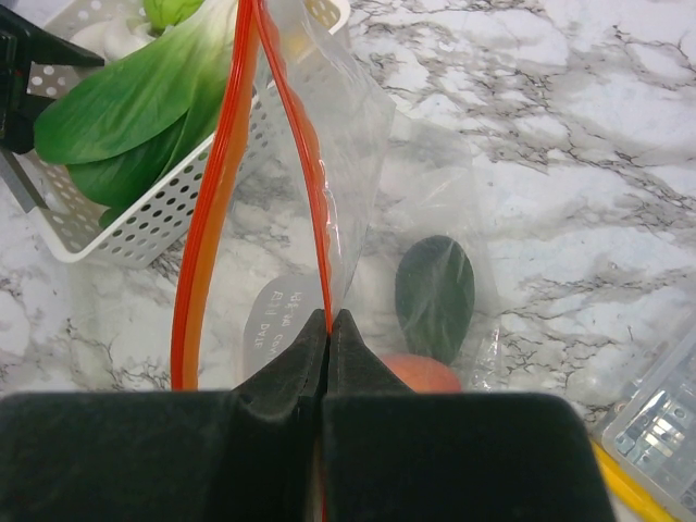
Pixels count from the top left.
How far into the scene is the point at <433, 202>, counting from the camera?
366 millimeters
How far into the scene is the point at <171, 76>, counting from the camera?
308 millimeters
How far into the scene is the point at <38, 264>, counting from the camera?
419 millimeters
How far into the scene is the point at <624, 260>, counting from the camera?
331 millimeters
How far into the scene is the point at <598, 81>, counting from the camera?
365 millimeters
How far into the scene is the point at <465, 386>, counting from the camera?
331 millimeters
